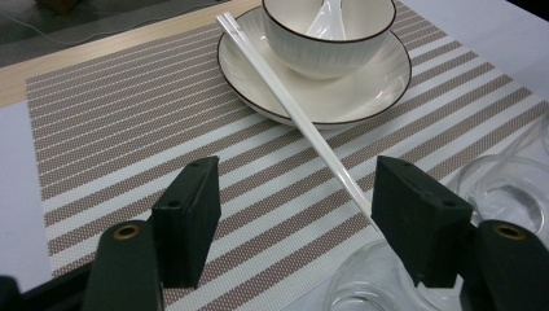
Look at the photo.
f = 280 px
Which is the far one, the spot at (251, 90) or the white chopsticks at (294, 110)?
The spot at (251, 90) is the farther one.
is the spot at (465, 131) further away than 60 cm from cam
no
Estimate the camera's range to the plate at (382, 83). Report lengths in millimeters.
Maybe 276 mm.
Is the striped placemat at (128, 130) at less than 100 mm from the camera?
no
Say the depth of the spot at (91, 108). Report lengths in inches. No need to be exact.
Roughly 10 in.
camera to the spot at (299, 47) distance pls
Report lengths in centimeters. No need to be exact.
Maybe 22 cm.
